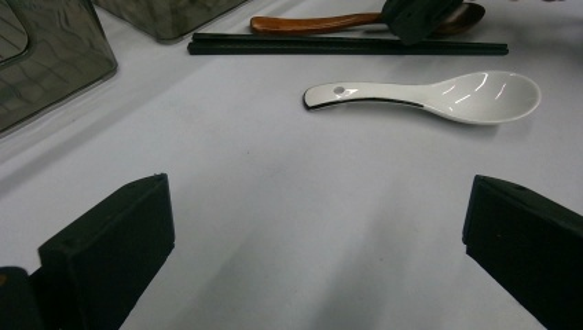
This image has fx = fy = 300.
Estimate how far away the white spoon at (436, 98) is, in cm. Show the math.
Actual size ≈ 13.4 cm
Opposite edges: (304, 98), (539, 98)
Apparent size = 539 − 304 = 235 px
Distance from the camera = focal length × actual size ÷ apparent size = 300 × 13.4 ÷ 235 = 17.1 cm
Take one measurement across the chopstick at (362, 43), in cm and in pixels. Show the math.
Actual size ≈ 23.1 cm
Opposite edges: (190, 43), (498, 43)
Apparent size = 498 − 190 = 308 px
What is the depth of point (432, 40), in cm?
22.7
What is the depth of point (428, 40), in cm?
22.6
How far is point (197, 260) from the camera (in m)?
0.121
